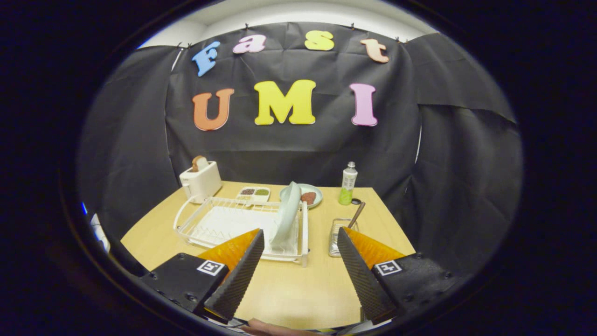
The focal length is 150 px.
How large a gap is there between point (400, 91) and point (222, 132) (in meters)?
1.17

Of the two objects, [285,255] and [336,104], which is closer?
[285,255]

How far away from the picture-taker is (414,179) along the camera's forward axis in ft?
2.67

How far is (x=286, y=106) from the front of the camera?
29.66 inches

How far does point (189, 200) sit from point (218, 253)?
0.64 metres

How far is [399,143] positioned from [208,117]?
3.985 ft

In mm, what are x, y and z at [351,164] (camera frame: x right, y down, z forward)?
(197, -33, 582)

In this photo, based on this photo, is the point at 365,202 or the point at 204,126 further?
the point at 204,126

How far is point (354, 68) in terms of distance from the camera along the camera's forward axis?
25.09 inches

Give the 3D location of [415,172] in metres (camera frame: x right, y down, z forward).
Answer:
(0.765, 0.006, 0.803)

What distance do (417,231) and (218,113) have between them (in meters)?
1.51

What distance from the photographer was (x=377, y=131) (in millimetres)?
791

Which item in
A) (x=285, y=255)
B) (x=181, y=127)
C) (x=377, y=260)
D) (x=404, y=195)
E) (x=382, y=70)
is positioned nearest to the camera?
(x=377, y=260)

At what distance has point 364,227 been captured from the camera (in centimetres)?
48.0

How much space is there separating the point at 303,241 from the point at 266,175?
2.123 ft

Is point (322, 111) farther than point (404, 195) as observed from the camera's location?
No

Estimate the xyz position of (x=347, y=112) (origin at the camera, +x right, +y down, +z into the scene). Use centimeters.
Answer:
(24.9, -38.0, 75.4)

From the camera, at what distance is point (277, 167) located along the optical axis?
0.89 m

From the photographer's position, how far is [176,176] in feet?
2.78

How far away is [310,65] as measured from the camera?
2.112ft

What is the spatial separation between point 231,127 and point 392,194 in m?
1.18

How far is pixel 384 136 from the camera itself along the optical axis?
31.34 inches

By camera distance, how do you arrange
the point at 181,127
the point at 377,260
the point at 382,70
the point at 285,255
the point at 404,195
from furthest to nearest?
the point at 404,195 → the point at 181,127 → the point at 382,70 → the point at 285,255 → the point at 377,260
